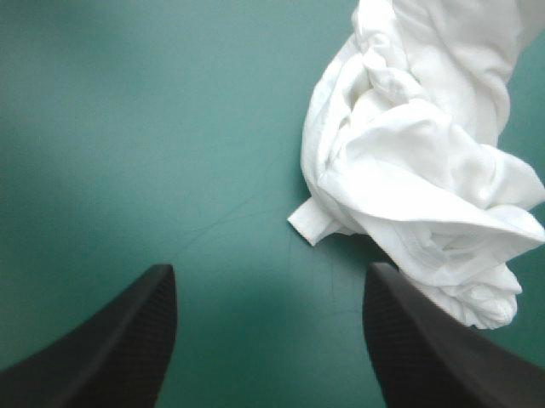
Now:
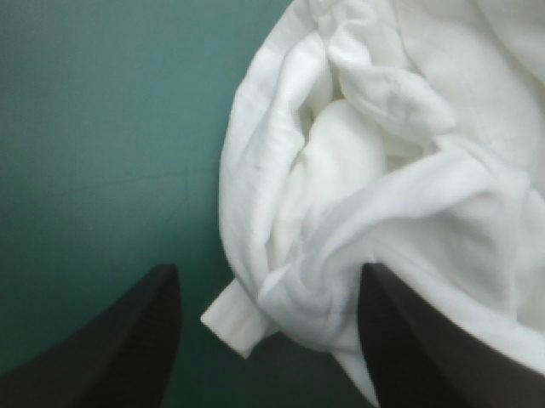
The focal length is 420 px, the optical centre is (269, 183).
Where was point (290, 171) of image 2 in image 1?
[340, 127]
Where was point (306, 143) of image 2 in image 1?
[351, 111]
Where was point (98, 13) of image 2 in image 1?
[236, 44]
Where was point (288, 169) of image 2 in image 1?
[339, 124]
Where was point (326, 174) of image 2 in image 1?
[360, 126]
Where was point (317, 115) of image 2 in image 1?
[358, 97]
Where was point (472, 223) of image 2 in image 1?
[422, 138]
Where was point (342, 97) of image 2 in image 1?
[372, 87]
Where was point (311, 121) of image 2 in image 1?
[355, 101]
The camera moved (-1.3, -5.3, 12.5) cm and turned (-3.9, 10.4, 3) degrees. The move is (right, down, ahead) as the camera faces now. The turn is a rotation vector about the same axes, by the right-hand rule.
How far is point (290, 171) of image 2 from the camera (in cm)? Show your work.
Match in image 1: (340, 127)
Lens distortion: small
With the camera's turn undone = (340, 127) rotated by (3.9, -10.4, -3) degrees = (260, 97)
Parallax in y = 97 - 171 = -74 px
Pixels from centre = 97 - 183 = -86 px
Depth = (focal length * move down - pixels from centre * move ahead) / parallax = (420 * (-5.3) - (-86) * 12.5) / (-74) = (-2226 - (-1075)) / (-74) = -1151 / (-74) = 15.6 cm
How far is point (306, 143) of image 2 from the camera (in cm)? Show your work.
Match in image 1: (351, 111)
Lens distortion: small
With the camera's turn undone = (351, 111) rotated by (3.9, -10.4, -3) degrees = (270, 80)
Parallax in y = 80 - 143 = -63 px
Pixels from centre = 80 - 183 = -103 px
Depth = (focal length * move down - pixels from centre * move ahead) / parallax = (420 * (-5.3) - (-103) * 12.5) / (-63) = (-2226 - (-1287.5)) / (-63) = -938.5 / (-63) = 14.9 cm
